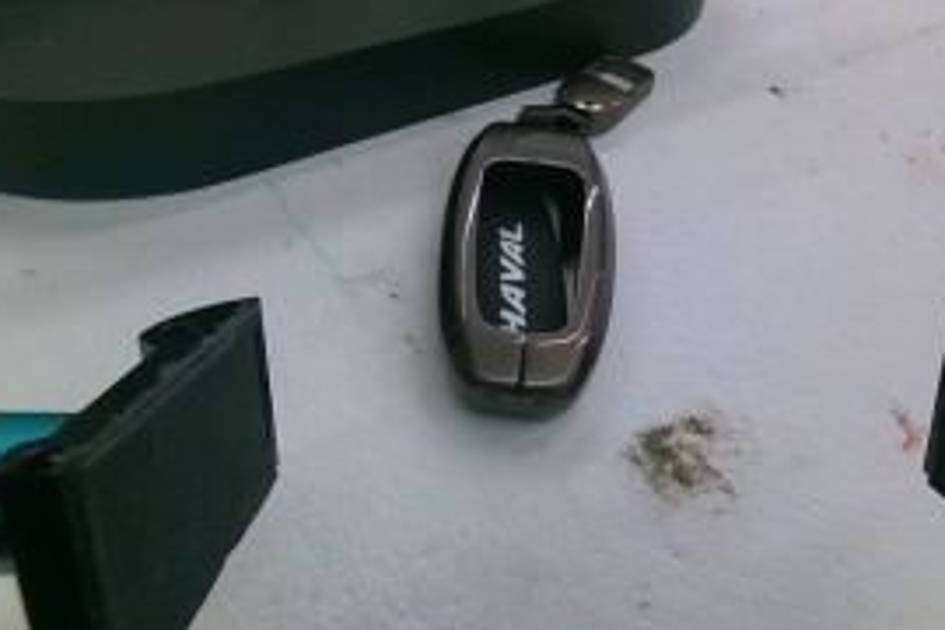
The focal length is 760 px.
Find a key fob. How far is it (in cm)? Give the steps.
Position in the image: (526, 222)
Edges: (444, 263), (611, 277)
Apparent size = sqrt((611 - 444)**2 + (277 - 263)**2) = 168 px
Real size ~ 3.9 cm
Distance = focal length * real size / apparent size = 760 * 3.9 / 168 = 17.6 cm
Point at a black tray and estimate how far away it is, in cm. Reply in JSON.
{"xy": [99, 36], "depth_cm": 24.4}
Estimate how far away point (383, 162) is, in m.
0.22
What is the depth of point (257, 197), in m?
0.20
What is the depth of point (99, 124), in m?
0.18
